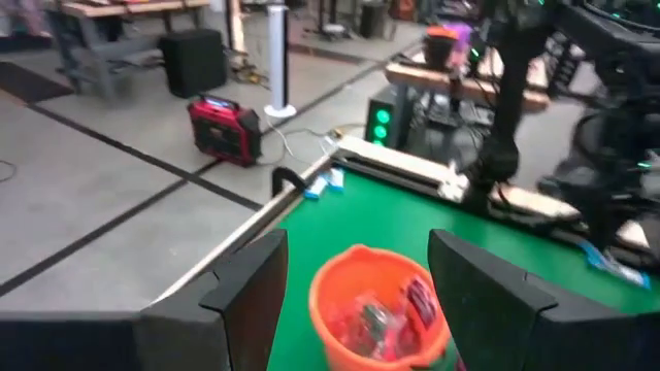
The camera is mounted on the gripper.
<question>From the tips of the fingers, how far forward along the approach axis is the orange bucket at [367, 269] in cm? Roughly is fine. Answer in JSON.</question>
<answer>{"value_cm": 31}</answer>
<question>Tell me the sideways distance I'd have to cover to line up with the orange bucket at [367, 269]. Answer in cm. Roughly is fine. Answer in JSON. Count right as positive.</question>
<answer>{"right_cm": 4}</answer>
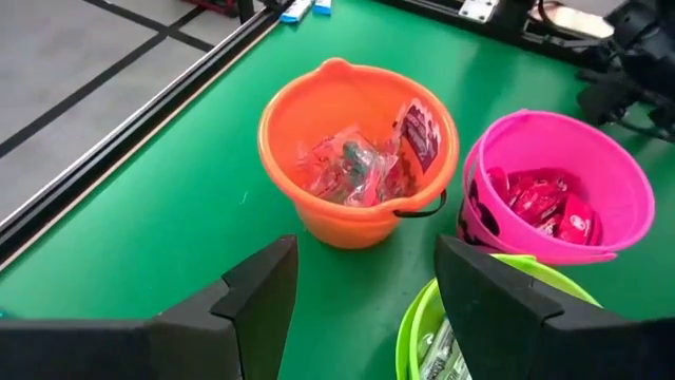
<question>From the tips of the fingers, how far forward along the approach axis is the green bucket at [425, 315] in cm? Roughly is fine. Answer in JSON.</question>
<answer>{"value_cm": 10}</answer>
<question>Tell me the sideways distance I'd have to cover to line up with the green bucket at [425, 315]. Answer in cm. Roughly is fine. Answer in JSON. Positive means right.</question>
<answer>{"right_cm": 5}</answer>
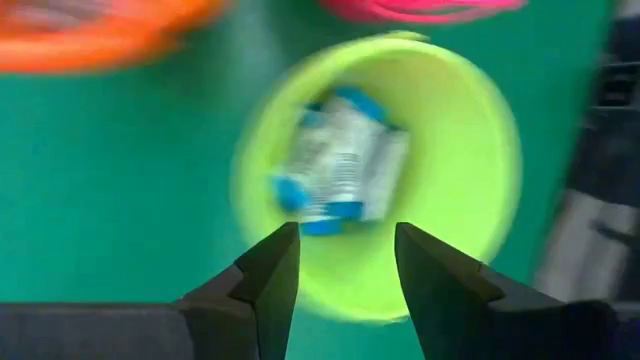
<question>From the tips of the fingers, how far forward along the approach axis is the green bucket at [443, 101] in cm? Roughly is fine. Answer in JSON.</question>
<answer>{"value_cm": 10}</answer>
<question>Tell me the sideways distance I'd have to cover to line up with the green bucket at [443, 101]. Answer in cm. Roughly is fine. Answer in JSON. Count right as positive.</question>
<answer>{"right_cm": 6}</answer>
